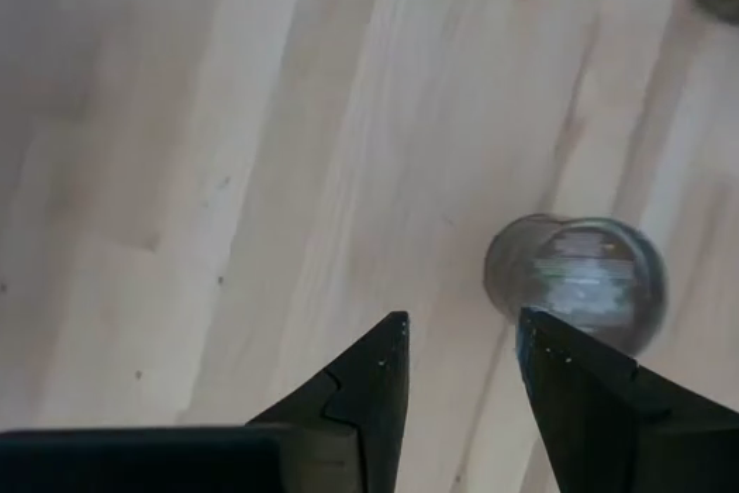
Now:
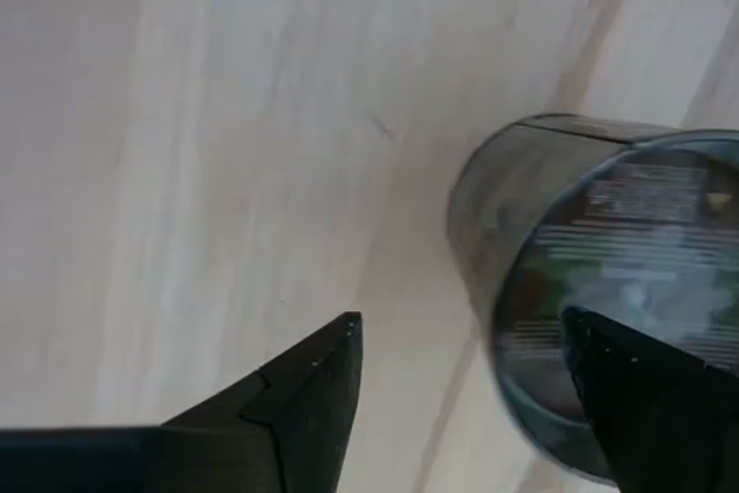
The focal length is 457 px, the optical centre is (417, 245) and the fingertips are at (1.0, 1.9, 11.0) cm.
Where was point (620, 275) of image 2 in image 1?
[573, 281]
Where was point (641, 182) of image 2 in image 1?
[576, 240]
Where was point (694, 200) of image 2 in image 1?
[599, 247]
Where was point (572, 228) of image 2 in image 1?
[549, 260]
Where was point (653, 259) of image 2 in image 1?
[587, 274]
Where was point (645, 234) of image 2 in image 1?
[581, 262]
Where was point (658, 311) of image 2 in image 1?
[592, 299]
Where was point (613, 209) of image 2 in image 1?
[566, 251]
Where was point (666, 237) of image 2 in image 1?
[590, 263]
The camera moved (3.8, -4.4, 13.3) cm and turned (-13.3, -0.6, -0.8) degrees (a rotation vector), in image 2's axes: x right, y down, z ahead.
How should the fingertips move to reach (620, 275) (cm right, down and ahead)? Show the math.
In image 1: (573, 281)
Lens distortion: small
With the camera's turn undone = (573, 281) rotated by (13.3, 0.6, 0.8) degrees = (580, 176)
Shift in y = 176 - 275 = -99 px
Pixels from centre = 176 - 245 = -69 px
Depth = (focal length * move down - pixels from centre * move ahead) / shift = (457 * (-4.4) - (-69) * 13.3) / (-99) = (-2010.8 - (-917.7)) / (-99) = -1093.1 / (-99) = 11.0 cm
Right of the camera = (x - centre x) * depth / focal length = (620 - 417) * 11.0 / 457 = 4.9 cm
Down from the camera = (y - centre y) * depth / focal length = (275 - 245) * 11.0 / 457 = 0.7 cm
From the fingertips = (right, down, depth) - fingertips = (4.9, 0.7, 11.0) - (1.0, 1.9, 11.0) = (3.9, -1.2, 0.0) cm
Between the fingers? maybe
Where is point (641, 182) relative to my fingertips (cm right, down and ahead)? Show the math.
In image 1: (576, 240)
Lens distortion: small
With the camera's turn undone = (576, 240) rotated by (13.3, 0.6, 0.8) degrees = (587, 134)
Shift in x = 587 - 641 = -54 px
Pixels from centre = 587 - 417 = 170 px
Depth = (focal length * move right - pixels from centre * move ahead) / shift = (457 * 3.8 - 170 * 13.3) / (-54) = (1736.6 - 2261) / (-54) = -524.4 / (-54) = 9.7 cm
Right of the camera = (x - centre x) * depth / focal length = (641 - 417) * 9.7 / 457 = 4.8 cm
Down from the camera = (y - centre y) * depth / focal length = (182 - 245) * 9.7 / 457 = -1.3 cm
From the fingertips = (right, down, depth) - fingertips = (4.8, -1.3, 9.7) - (1.0, 1.9, 11.0) = (3.8, -3.2, -1.3) cm
Between the fingers? no
